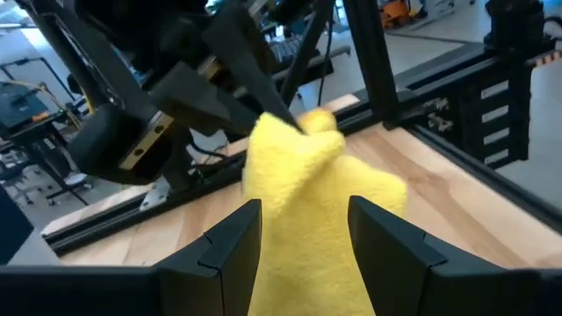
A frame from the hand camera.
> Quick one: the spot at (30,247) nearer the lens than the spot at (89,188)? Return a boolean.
true
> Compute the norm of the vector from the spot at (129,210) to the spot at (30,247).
355 millimeters
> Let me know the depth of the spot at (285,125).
142 millimeters
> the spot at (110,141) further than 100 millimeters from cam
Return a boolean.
true
